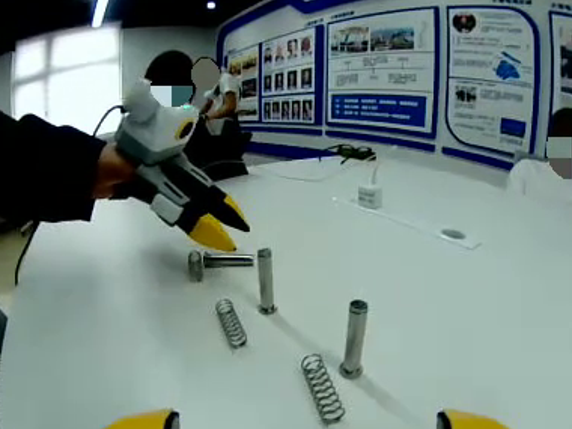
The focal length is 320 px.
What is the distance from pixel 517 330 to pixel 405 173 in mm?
736

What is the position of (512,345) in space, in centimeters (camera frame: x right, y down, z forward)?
(19.3, 10.4, 20.3)

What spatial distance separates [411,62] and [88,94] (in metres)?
3.969

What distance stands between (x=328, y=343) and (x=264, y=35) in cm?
411.7

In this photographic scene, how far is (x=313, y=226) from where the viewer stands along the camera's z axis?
1.556 feet

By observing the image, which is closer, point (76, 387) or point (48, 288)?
point (76, 387)

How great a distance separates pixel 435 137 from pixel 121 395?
242.6 cm

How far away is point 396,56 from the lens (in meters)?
2.219

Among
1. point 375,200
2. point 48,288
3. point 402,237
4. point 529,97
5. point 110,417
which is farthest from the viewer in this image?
point 529,97

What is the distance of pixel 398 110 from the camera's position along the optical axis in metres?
2.364

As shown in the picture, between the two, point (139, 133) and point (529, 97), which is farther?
point (529, 97)

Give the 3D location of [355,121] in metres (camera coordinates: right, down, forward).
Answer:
(0.615, -0.862, 2.760)

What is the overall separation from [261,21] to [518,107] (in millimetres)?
3231

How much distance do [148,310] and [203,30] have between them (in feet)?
17.634

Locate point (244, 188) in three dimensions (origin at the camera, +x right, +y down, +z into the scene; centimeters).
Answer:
(-9.2, -5.8, 70.6)

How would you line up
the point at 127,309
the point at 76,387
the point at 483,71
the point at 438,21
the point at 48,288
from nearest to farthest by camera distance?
1. the point at 76,387
2. the point at 127,309
3. the point at 48,288
4. the point at 483,71
5. the point at 438,21

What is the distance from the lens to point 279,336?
0.237 meters

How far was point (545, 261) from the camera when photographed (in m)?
0.354

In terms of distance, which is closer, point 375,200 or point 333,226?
point 333,226

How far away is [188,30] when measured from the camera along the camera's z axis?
169.77 inches

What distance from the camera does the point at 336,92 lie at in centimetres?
286.1

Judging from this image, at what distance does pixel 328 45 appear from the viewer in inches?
109.32

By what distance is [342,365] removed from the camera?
198mm
